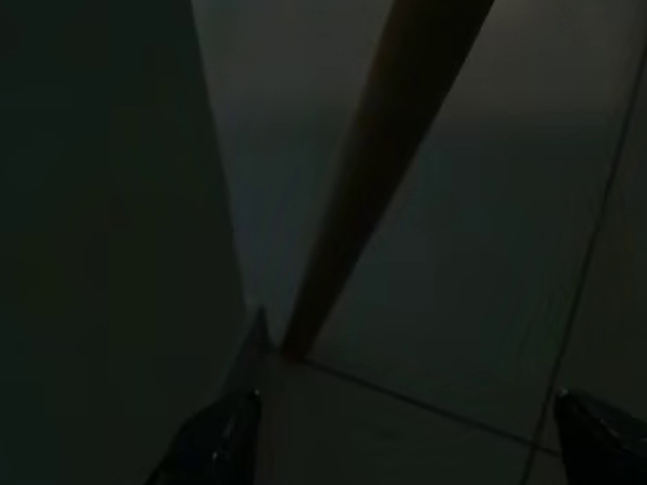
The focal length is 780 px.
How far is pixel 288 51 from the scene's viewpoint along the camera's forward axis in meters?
0.884

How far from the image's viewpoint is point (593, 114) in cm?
86.1

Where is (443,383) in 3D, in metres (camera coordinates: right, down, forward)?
(0.113, 0.133, 0.721)

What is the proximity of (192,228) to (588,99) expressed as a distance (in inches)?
22.23

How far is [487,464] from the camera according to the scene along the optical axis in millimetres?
685

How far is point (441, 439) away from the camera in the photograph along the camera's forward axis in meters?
0.696

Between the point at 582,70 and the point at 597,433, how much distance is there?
2.821 feet

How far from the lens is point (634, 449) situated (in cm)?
8.8

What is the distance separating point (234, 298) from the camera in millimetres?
610

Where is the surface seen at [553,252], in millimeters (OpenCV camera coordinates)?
(236, 10, 788)

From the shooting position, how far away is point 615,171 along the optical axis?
0.831 m

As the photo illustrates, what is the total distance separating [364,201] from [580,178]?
0.406 meters

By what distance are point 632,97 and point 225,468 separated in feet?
2.888

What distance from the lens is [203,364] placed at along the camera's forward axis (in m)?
0.574

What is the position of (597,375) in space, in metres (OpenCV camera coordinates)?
(0.265, 0.128, 0.729)

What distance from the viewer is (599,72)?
0.885 meters
